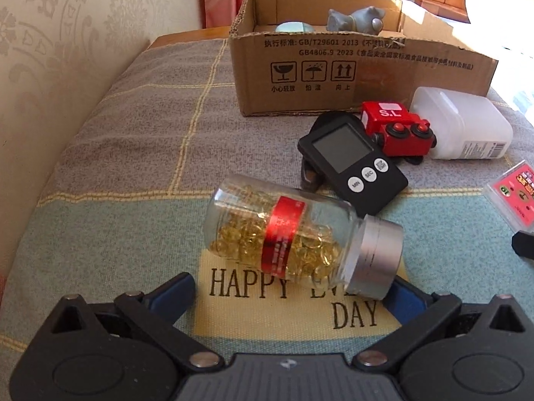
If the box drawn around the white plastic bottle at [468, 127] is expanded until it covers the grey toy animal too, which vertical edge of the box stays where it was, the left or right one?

Right

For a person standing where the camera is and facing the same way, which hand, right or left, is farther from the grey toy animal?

Left

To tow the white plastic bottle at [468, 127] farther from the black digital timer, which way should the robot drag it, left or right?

Right

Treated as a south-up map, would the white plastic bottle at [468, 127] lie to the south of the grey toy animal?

No

